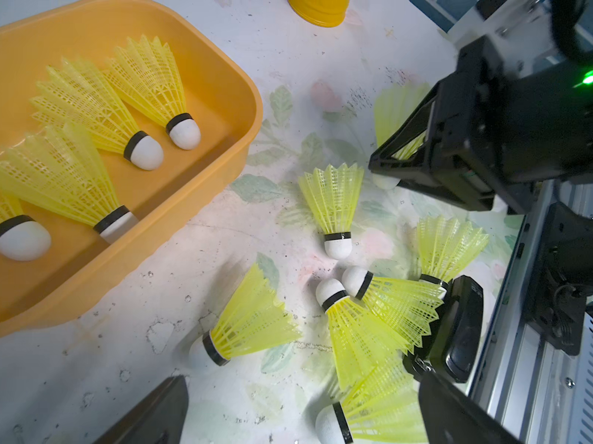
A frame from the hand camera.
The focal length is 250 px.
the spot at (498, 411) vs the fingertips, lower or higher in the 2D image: Lower.
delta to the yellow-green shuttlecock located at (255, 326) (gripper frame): Left: 3.3 cm, down: 4.3 cm, forward: 6.8 cm.
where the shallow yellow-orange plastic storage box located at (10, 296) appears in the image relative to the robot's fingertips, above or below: Above.
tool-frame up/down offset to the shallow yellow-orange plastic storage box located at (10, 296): Down: 2.3 cm.
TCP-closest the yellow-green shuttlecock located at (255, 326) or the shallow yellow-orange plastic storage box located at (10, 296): The yellow-green shuttlecock.
